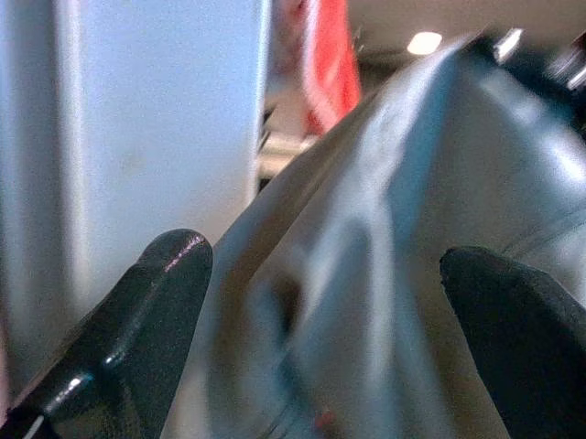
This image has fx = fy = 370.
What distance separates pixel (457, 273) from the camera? about 96 millimeters
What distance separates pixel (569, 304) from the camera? about 67 millimeters
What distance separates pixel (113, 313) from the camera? about 64 millimeters
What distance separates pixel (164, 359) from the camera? about 73 millimeters
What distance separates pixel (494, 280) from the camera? about 81 millimeters
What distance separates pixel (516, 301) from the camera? about 74 millimeters
